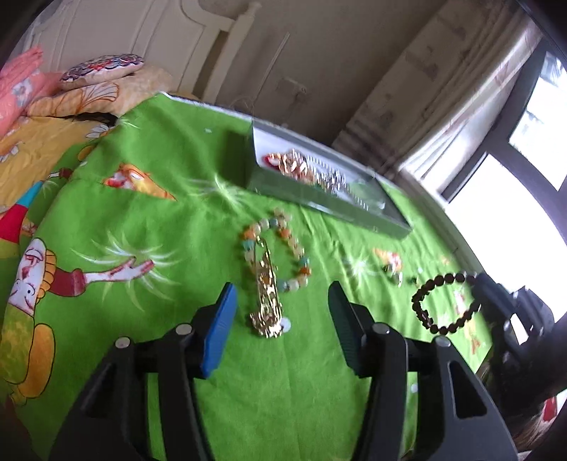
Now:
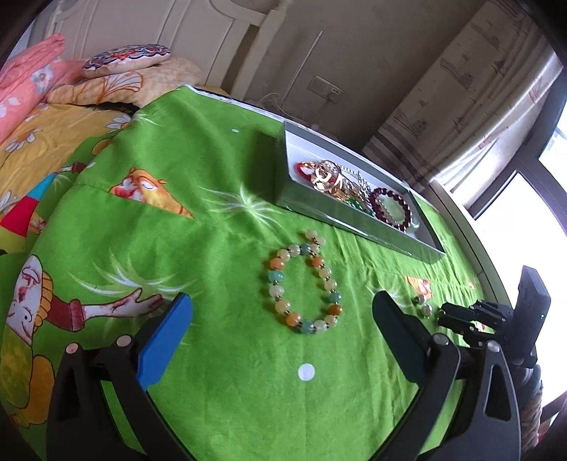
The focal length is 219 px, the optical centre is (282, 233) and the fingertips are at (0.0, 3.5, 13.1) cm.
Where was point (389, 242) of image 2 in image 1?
[355, 219]
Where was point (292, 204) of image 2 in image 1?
[261, 188]
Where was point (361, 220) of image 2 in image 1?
[327, 201]
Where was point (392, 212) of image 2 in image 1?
[357, 195]
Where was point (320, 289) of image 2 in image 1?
[289, 255]
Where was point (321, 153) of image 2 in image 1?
[288, 147]
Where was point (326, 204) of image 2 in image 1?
[293, 188]
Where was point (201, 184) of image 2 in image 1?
[181, 174]
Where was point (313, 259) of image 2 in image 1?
[282, 231]
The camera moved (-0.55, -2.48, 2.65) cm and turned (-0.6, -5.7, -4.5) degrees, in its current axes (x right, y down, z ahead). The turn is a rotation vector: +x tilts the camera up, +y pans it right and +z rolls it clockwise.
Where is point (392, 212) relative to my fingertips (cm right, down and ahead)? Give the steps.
Match in image 1: (357, 195)
Lens distortion: small
With the camera's turn undone = (357, 195) rotated by (0.6, 5.7, 4.5) degrees = (385, 198)
Parallax in y = 198 − 212 = -14 px
Pixels from centre = 198 − 233 = -35 px
Depth = (focal length × move down − pixels from centre × move ahead) ÷ parallax = (219 × (-2.48) − (-35) × 2.65) ÷ (-14) = (-543.12 − (-92.75)) ÷ (-14) = -450.37 ÷ (-14) = 32.2 cm
Right of the camera ≈ 17.9 cm
Down from the camera ≈ -3.4 cm
From the fingertips = (right, down, depth) − fingertips = (17.9, -3.4, 32.2) − (0.0, 3.5, 13.1) = (17.9, -6.9, 19.1) cm
If I closed now, would that point be between the fingertips? no
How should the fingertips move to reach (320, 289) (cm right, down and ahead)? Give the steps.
Match in image 1: (289, 255)
Lens distortion: small
With the camera's turn undone = (289, 255) rotated by (0.6, 5.7, 4.5) degrees = (309, 254)
Parallax in y = 254 − 289 = -35 px
Pixels from centre = 254 − 233 = 21 px
Depth = (focal length × move down − pixels from centre × move ahead) ÷ parallax = (219 × (-2.48) − 21 × 2.65) ÷ (-35) = (-543.12 − 55.65) ÷ (-35) = -598.77 ÷ (-35) = 17.1 cm
Right of the camera = (x − centre x) × depth ÷ focal length = (320 − 282) × 17.1 ÷ 219 = 3.0 cm
Down from the camera = (y − centre y) × depth ÷ focal length = (289 − 233) × 17.1 ÷ 219 = 4.4 cm
From the fingertips = (right, down, depth) − fingertips = (3.0, 4.4, 17.1) − (0.0, 3.5, 13.1) = (3.0, 0.9, 4.0) cm
If I closed now, would that point be between the fingertips? no
